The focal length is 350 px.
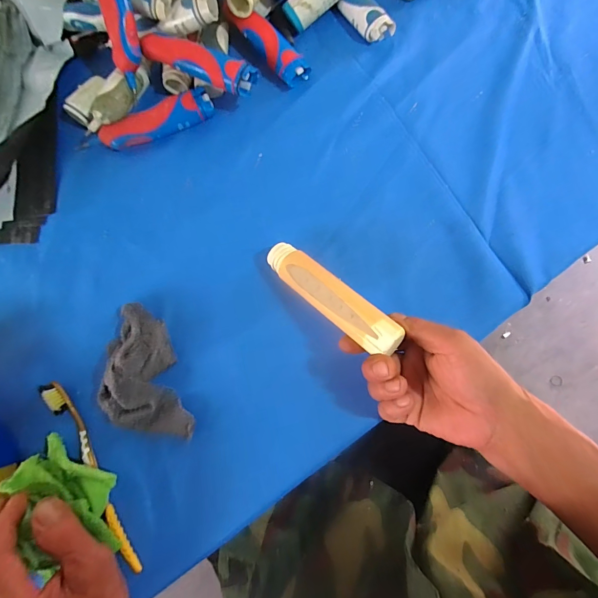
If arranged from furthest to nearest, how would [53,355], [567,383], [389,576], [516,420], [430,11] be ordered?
[567,383]
[430,11]
[53,355]
[389,576]
[516,420]

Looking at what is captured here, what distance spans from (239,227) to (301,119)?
0.153 metres

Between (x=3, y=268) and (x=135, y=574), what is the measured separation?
0.326 meters

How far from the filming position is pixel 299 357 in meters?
0.367

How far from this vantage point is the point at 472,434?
0.892 ft

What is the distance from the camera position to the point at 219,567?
0.440 m

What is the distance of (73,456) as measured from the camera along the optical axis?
34.7cm

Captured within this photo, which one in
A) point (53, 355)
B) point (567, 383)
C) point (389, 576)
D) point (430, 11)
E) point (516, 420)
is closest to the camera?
point (516, 420)

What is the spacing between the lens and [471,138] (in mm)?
388

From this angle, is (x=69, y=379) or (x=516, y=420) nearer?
(x=516, y=420)

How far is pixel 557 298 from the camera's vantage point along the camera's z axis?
0.922 meters

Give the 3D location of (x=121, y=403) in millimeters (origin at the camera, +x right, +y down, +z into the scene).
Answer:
(-156, 92, 333)

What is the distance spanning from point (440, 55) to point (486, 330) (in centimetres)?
34.1

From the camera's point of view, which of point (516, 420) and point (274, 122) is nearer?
point (516, 420)

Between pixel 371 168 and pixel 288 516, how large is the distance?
0.424 meters

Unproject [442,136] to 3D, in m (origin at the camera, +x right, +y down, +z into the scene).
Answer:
(0.172, -0.195, 0.393)

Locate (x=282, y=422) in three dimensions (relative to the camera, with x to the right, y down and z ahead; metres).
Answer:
(-0.014, 0.122, 0.359)

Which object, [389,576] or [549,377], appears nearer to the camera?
[389,576]

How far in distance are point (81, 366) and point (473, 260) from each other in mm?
417

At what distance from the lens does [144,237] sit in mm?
398

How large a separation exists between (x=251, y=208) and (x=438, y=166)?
0.223 metres

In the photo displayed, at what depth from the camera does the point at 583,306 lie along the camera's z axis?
910 mm

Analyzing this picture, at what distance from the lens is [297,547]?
41.8cm
